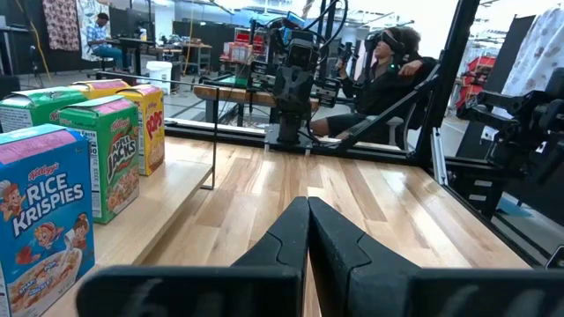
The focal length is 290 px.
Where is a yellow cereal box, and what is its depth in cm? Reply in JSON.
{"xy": [144, 93], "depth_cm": 40.1}
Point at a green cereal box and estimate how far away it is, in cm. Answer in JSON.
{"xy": [102, 117], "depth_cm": 28.3}
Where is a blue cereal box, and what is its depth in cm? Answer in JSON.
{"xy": [46, 194], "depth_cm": 19.8}
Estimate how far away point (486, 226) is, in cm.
50.8
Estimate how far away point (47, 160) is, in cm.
19.4
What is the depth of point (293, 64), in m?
0.589
